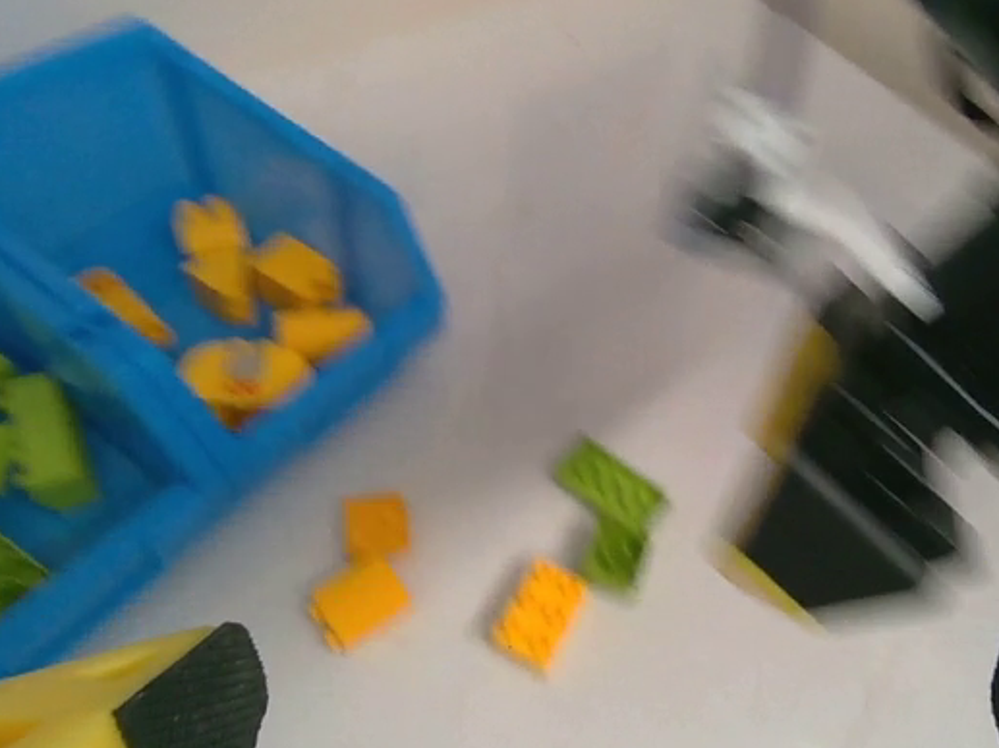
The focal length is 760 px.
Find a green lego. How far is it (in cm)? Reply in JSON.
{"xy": [53, 470], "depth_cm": 35.8}
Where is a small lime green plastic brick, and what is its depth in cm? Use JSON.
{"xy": [594, 474], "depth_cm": 44.4}
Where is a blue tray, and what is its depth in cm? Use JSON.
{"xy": [116, 126], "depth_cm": 44.7}
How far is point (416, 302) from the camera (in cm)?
42.8
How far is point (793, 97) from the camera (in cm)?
72.7
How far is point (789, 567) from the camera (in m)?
0.21
